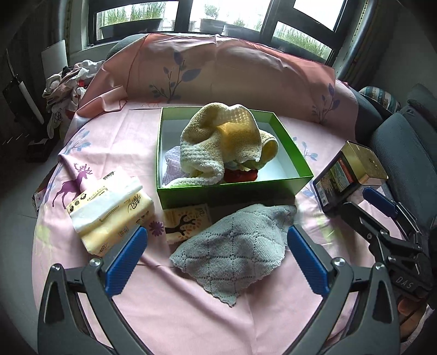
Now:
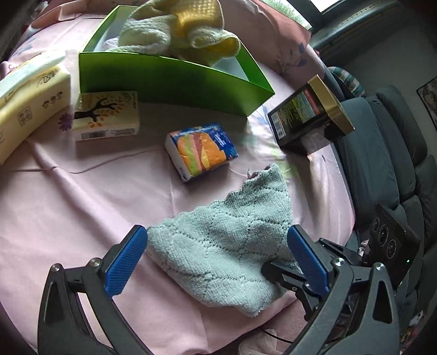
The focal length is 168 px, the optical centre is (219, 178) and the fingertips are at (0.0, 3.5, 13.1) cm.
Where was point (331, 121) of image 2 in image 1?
[364, 185]
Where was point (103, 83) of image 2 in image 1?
[179, 201]
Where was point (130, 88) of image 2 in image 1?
[201, 202]
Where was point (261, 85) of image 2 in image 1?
[303, 174]
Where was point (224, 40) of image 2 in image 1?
[266, 145]
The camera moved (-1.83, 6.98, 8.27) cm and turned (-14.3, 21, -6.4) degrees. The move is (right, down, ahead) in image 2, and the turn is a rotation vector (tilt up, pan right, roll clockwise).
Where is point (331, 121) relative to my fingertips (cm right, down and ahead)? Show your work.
Match in image 1: (364, 185)
Lens distortion: too large to triangulate
Estimated depth ≈ 23.1 cm
Right of the camera ≈ 19.6 cm
Down from the camera ≈ -10.0 cm
From the fingertips = (right, down, depth) - fingertips = (19.6, -10.0, 23.1) - (0.0, 3.5, 13.1) = (19.6, -13.5, 10.0) cm
Between the fingers? no
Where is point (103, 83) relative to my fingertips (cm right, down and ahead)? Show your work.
Match in image 1: (179, 201)
Lens distortion: too large to triangulate
Estimated depth ≈ 12.7 cm
Right of the camera ≈ -12.5 cm
Down from the camera ≈ -10.2 cm
From the fingertips = (right, down, depth) - fingertips = (-12.5, -10.2, 12.7) - (0.0, 3.5, 13.1) = (-12.5, -13.7, -0.4) cm
Between the fingers? no
